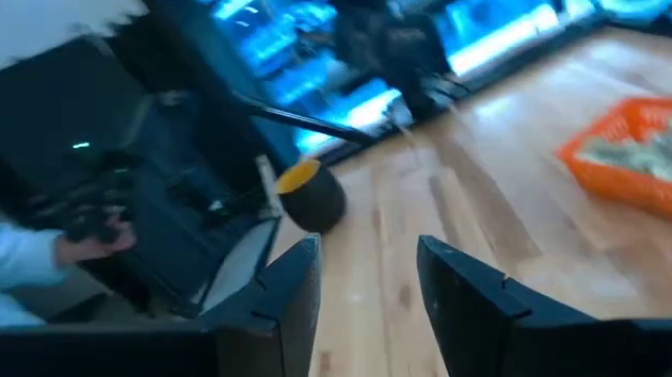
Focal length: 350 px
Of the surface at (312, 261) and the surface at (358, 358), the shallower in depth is the surface at (312, 261).
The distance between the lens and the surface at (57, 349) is 36 millimetres.
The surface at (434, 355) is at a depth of 325 millimetres.
